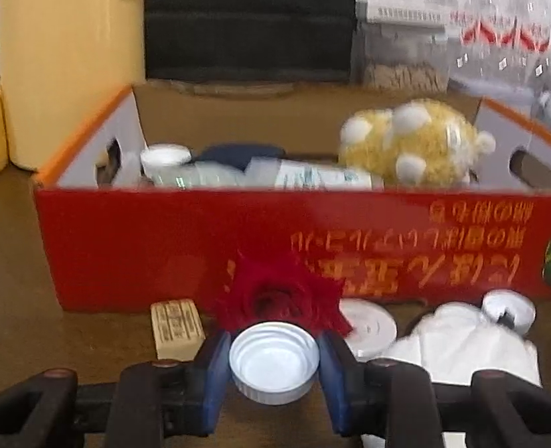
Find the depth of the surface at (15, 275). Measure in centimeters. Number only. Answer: 26.6
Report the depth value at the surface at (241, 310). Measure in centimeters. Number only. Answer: 20.0
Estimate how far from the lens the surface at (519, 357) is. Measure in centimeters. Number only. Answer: 19.4
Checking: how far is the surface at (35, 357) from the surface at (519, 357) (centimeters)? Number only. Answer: 22.0
